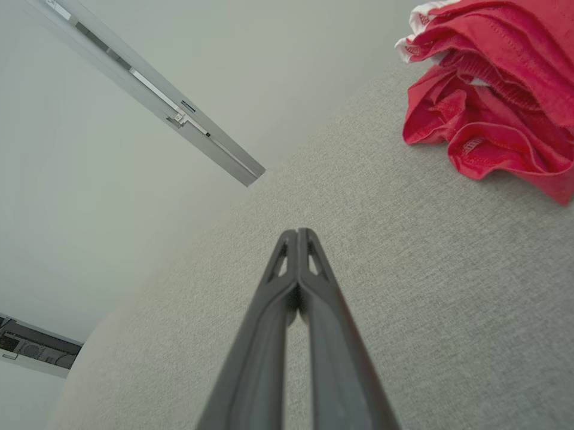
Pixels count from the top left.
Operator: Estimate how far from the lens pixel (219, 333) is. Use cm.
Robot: 28.2
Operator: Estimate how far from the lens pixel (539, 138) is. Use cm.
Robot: 16.0
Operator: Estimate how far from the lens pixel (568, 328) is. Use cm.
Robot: 12.5
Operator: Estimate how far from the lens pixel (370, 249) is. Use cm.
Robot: 21.8
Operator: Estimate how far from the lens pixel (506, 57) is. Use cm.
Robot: 14.5
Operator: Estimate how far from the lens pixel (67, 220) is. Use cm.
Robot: 82.5
